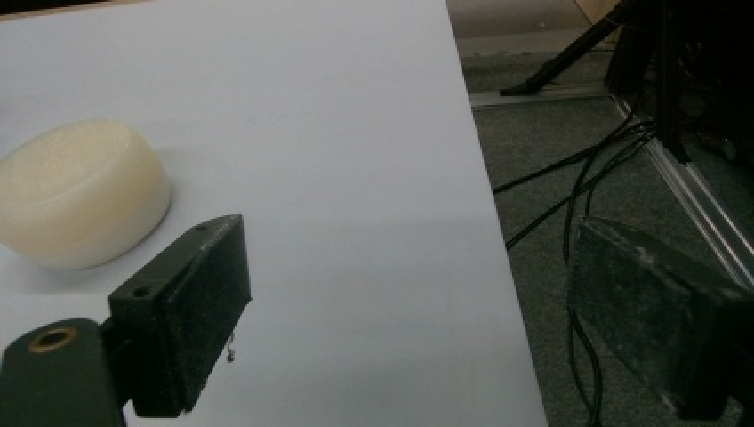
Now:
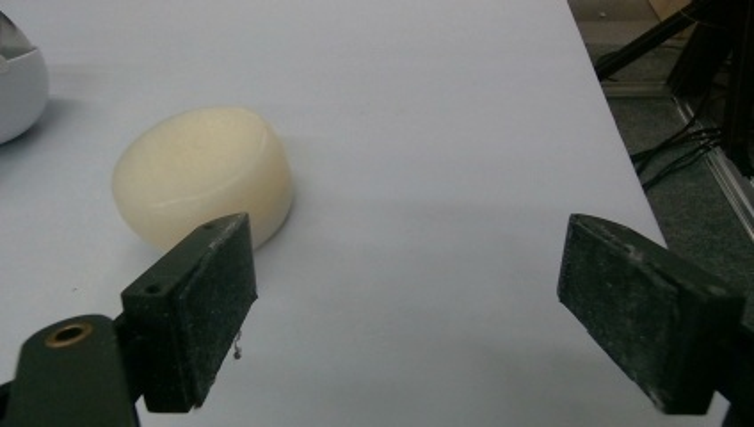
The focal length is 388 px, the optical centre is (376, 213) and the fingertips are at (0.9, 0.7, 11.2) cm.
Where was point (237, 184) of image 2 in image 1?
[93, 186]
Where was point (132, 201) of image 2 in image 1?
out of view
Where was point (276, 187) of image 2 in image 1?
[140, 187]
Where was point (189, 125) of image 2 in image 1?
[55, 138]
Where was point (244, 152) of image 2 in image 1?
[103, 156]
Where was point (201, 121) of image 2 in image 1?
[68, 134]
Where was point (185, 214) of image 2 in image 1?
[39, 217]
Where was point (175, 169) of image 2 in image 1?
[34, 178]
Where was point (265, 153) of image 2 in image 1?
[126, 155]
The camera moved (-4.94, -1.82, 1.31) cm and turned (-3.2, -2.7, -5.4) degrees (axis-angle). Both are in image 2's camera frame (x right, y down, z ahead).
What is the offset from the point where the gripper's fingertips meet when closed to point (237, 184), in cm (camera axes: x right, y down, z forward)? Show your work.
In image 1: (93, 186)
Lens distortion: small
With the camera's turn undone = (93, 186) rotated by (3.2, 2.7, 5.4) degrees = (123, 140)
Parallax in x = 123 − 237 = -114 px
Pixels from centre = 123 − 376 = -253 px
Depth = (focal length × move right − pixels from centre × move ahead) ÷ parallax = (388 × (-4.94) − (-253) × 1.31) ÷ (-114) = (-1916.72 − (-331.43)) ÷ (-114) = -1585.29 ÷ (-114) = 13.9 cm
Right of the camera = (x − centre x) × depth ÷ focal length = (237 − 376) × 13.9 ÷ 388 = -5.0 cm
Down from the camera = (y − centre y) × depth ÷ focal length = (184 − 213) × 13.9 ÷ 388 = -1.0 cm
From the fingertips = (right, down, depth) − fingertips = (-5.0, -1.0, 13.9) − (0.9, 0.7, 11.2) = (-5.9, -1.7, 2.7) cm
Is that point where the fingertips would close? no
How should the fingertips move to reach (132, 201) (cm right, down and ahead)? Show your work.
In image 1: out of view, so can't triangulate
Estimated depth ≈ 13.5 cm
Right of the camera = (x − centre x) × depth ÷ focal length = (132 − 376) × 13.5 ÷ 388 = -8.5 cm
Down from the camera = (y − centre y) × depth ÷ focal length = (201 − 213) × 13.5 ÷ 388 = -0.4 cm
From the fingertips = (right, down, depth) − fingertips = (-8.5, -0.4, 13.5) − (0.9, 0.7, 11.2) = (-9.4, -1.1, 2.3) cm
Is that point where the fingertips would close? no
